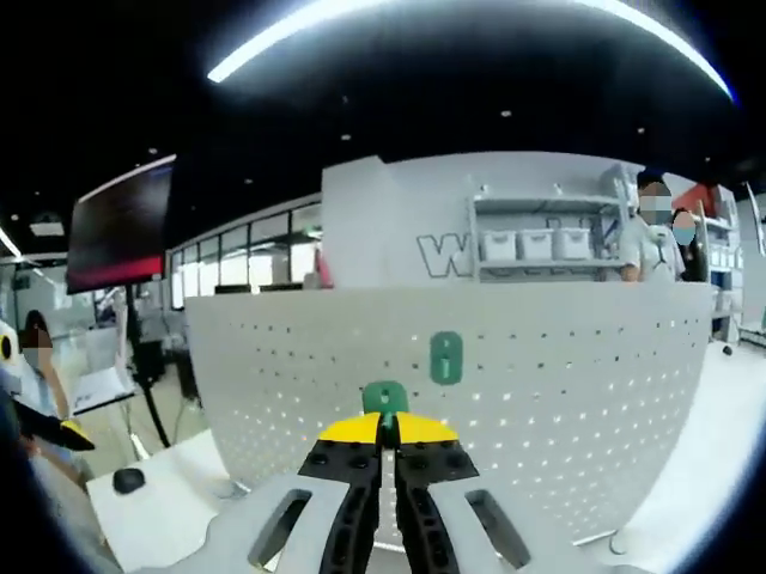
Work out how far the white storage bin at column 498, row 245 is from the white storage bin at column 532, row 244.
0.292 m
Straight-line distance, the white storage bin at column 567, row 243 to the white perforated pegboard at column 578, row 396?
2.021 m
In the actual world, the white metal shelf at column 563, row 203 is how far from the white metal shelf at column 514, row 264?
0.844 m
